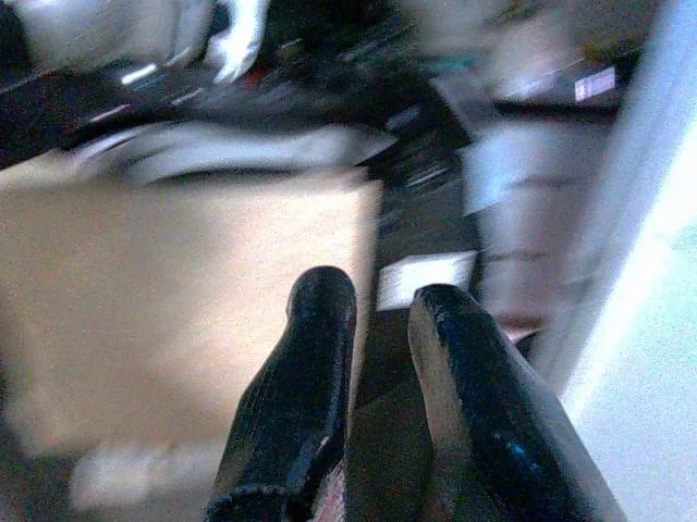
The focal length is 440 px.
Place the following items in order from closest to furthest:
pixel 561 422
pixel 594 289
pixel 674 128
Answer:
1. pixel 561 422
2. pixel 674 128
3. pixel 594 289

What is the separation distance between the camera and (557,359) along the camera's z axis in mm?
385

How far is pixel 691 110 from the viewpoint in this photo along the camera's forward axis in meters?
0.25

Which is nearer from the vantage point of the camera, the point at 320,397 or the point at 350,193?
the point at 320,397

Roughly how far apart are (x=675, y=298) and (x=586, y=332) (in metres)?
0.08

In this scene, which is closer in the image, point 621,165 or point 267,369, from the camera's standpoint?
point 267,369

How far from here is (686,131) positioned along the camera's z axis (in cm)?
25.7

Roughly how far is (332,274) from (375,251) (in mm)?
265

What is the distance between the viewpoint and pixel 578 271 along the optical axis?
13.61 inches

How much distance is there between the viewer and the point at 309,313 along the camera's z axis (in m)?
0.08

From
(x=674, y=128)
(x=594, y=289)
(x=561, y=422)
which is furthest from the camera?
(x=594, y=289)

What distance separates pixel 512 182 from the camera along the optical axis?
0.36m

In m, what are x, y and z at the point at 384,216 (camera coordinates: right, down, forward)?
(0.029, -0.032, 0.350)

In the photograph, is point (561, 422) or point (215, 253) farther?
point (215, 253)

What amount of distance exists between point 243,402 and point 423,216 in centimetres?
30.5

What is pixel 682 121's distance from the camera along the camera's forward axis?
0.26m

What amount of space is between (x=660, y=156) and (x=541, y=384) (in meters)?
0.28

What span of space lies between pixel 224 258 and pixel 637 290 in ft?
1.01

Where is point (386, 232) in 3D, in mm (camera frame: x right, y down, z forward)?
(31, -20, 355)

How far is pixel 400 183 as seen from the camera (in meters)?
0.35

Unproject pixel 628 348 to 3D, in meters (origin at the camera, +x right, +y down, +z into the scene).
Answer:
(0.202, 0.066, 0.313)

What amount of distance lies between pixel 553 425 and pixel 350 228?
0.29m

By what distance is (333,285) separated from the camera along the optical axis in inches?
3.64
